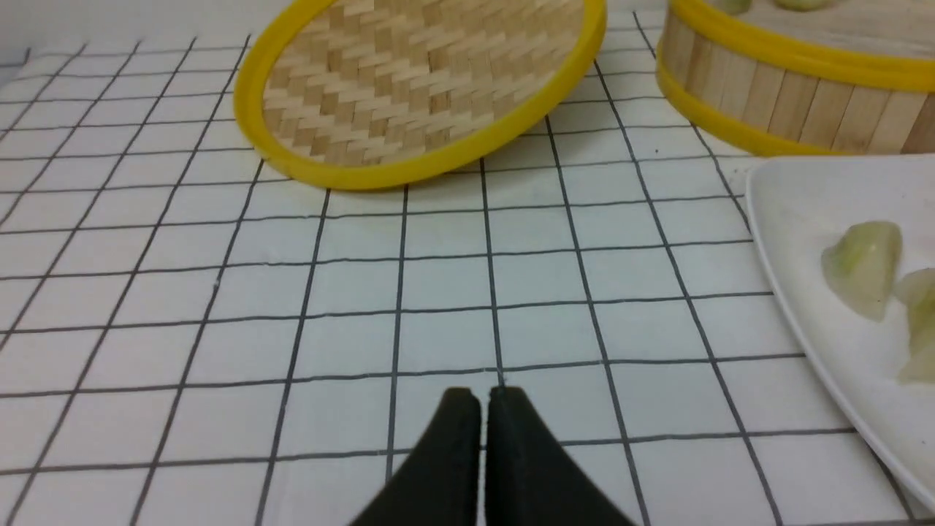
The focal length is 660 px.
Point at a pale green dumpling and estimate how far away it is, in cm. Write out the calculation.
Location: (862, 258)
Endpoints: (848, 306), (869, 221)
Apparent size = sqrt((869 - 848)**2 + (306 - 221)**2) = 88 px
Real size ~ 4.2 cm
Depth = focal length * real size / apparent size = 660 * 4.2 / 88 = 31.5 cm
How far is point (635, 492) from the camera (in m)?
0.250
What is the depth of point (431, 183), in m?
0.392
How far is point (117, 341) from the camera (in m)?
0.308
